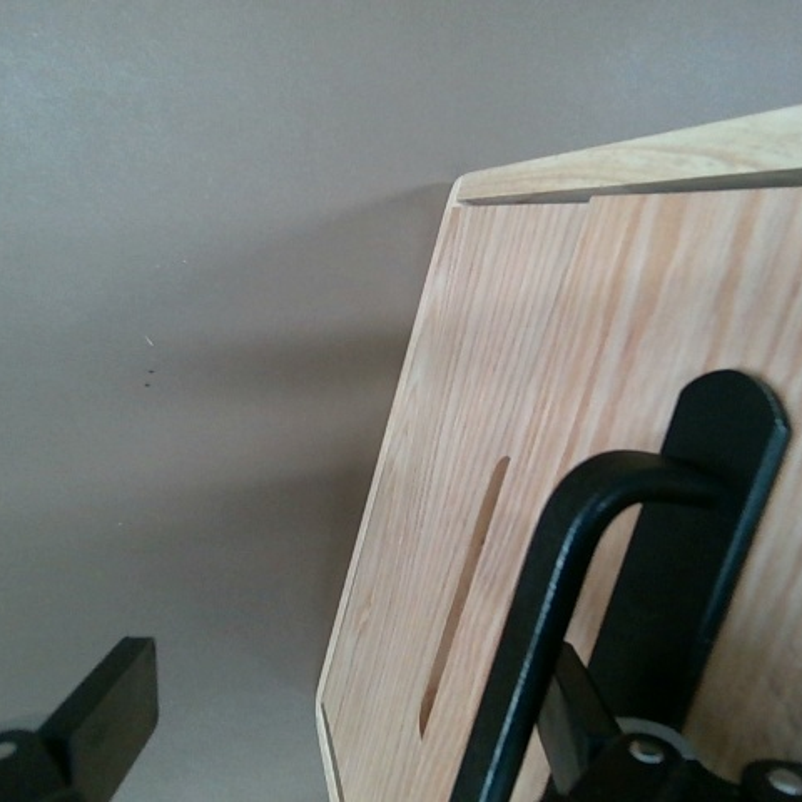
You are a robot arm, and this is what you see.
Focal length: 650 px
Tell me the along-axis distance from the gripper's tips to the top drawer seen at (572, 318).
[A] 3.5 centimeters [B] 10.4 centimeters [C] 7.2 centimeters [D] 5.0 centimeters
D
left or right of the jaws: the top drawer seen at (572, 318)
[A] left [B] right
B
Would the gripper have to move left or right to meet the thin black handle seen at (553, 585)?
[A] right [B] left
A
